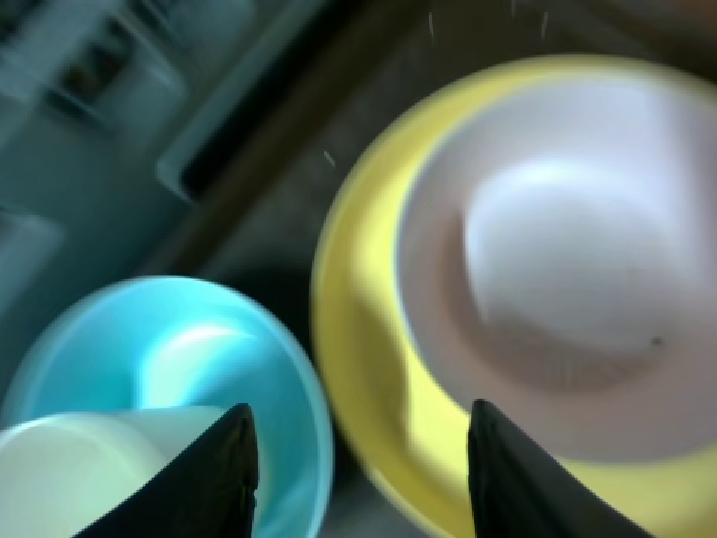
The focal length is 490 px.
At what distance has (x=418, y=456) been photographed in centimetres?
19.0

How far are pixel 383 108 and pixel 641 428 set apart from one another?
167 millimetres

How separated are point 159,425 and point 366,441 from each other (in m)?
0.076

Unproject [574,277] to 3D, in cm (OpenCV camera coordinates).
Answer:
(8.5, 0.3, 19.0)

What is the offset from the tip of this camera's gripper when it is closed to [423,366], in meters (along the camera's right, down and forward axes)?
(0.027, 0.004, 0.096)

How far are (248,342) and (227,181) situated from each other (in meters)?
0.073

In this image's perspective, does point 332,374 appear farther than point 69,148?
Yes

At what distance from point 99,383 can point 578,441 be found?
0.193m

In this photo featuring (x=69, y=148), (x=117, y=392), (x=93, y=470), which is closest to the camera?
(x=93, y=470)

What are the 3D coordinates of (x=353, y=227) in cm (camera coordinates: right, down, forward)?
(-0.2, -1.7, 19.6)

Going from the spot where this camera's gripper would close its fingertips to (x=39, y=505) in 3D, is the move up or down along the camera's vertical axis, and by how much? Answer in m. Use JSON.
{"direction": "down", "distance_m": 0.030}

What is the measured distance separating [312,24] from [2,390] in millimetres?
207

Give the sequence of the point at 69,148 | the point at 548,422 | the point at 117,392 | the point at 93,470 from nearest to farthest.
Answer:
the point at 93,470 < the point at 69,148 < the point at 548,422 < the point at 117,392

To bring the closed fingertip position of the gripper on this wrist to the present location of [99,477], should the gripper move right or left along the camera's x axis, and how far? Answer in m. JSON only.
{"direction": "left", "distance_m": 0.069}

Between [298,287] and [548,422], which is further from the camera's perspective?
[298,287]

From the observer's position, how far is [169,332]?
20.6 cm

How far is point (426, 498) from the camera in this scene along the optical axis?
0.180 m

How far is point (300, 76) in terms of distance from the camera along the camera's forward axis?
0.220 m

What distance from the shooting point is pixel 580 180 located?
0.191 meters

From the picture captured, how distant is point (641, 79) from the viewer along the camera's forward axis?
181 mm

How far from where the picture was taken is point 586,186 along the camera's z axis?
0.626ft

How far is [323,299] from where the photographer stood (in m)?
0.191

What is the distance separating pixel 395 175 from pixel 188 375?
0.409 feet

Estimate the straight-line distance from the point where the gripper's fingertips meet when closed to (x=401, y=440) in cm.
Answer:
10.3

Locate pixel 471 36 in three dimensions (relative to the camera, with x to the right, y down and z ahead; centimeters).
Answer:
(5.1, -10.4, 21.7)

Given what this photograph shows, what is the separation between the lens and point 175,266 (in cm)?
21.9

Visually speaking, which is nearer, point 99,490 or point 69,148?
point 99,490
